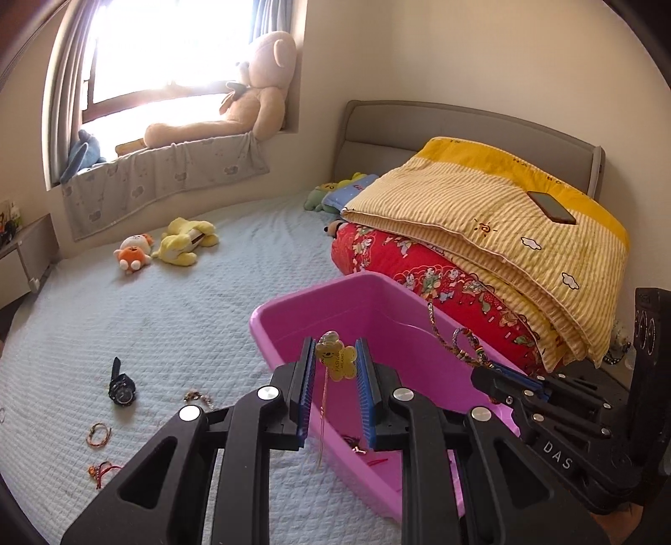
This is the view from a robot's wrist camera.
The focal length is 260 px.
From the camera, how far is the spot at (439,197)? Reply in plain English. About 18.9 inches.
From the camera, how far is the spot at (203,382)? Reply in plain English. About 16.9 inches.
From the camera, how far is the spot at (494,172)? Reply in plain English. About 21.9 inches.
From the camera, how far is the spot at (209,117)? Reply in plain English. About 48.6 inches.
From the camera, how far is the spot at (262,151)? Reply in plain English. About 50.0 inches.
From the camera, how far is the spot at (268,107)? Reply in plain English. About 43.9 inches.
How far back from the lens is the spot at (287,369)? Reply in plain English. Its depth is about 3.8 inches.
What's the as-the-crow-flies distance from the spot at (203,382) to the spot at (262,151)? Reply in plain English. It's about 49.3 inches.
